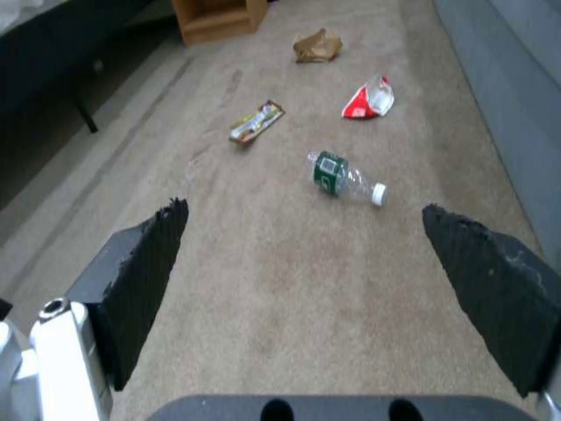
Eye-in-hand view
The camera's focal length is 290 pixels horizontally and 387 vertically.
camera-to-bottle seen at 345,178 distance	23.0 inches
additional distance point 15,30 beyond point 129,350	29.7 inches
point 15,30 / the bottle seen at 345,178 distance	39.7 inches
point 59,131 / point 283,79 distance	37.7 inches
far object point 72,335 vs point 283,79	Point 283,79
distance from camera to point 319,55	40.7 inches
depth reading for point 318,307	18.8 inches
